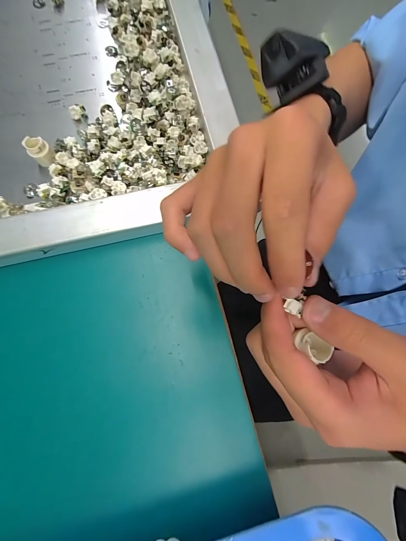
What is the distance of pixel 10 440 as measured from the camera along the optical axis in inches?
11.66

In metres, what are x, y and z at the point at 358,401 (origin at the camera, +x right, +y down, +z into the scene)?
(0.076, 0.064, 0.120)

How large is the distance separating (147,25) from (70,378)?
1.580 feet

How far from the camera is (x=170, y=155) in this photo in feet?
0.840

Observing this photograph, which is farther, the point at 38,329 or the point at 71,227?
the point at 38,329

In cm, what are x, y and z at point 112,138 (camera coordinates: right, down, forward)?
(-9.7, -14.1, 26.1)

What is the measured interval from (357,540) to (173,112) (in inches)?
15.54

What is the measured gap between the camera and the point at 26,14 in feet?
1.047

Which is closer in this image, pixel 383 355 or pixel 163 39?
pixel 383 355

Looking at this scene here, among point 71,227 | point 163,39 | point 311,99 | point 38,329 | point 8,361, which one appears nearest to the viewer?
point 311,99

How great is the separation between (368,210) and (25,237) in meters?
0.348

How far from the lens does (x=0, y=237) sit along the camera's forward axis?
0.716 feet

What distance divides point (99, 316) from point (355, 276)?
41.0 cm

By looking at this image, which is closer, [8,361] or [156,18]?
[156,18]

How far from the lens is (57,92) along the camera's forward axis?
28.8 centimetres

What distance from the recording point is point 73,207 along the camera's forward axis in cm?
22.7

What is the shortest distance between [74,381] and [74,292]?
156 millimetres

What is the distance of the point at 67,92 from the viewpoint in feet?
0.943

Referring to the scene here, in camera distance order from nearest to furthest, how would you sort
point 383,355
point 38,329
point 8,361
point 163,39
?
point 383,355
point 163,39
point 8,361
point 38,329

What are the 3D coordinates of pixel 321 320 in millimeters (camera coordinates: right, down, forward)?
(64, 27, 130)

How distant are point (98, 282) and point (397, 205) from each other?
0.458 m

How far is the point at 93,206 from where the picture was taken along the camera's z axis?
0.228 metres

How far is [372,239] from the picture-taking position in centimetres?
27.0
